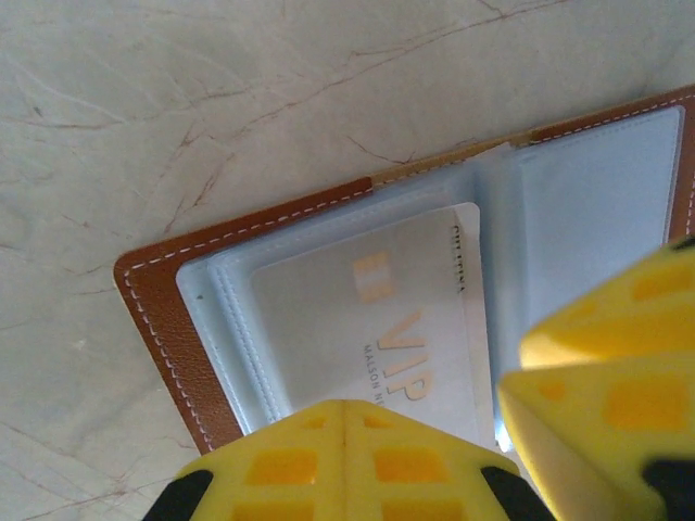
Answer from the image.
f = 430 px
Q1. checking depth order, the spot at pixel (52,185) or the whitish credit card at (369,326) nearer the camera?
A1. the spot at pixel (52,185)

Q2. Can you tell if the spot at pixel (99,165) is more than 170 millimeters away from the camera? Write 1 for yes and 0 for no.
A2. 0

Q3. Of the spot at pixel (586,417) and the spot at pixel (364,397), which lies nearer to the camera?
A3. the spot at pixel (586,417)

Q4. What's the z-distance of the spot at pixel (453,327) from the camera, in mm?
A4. about 114 millimeters

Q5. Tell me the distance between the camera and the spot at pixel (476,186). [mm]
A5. about 105 millimeters

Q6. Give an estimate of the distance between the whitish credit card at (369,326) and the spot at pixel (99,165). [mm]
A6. about 68 millimeters

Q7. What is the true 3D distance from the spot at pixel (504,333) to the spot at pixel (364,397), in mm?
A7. about 45 millimeters

